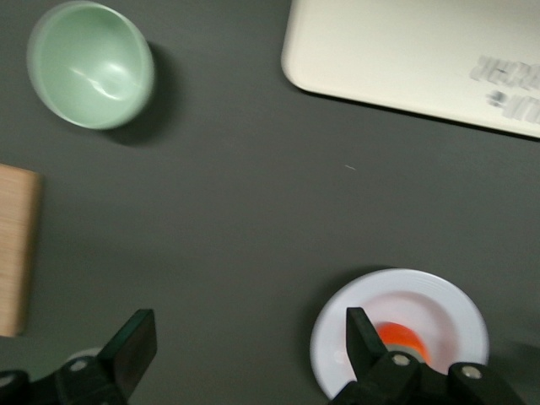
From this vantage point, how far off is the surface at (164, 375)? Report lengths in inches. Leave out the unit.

18.7

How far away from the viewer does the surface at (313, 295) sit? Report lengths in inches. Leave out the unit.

17.7

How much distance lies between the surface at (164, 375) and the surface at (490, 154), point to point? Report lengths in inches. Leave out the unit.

21.3

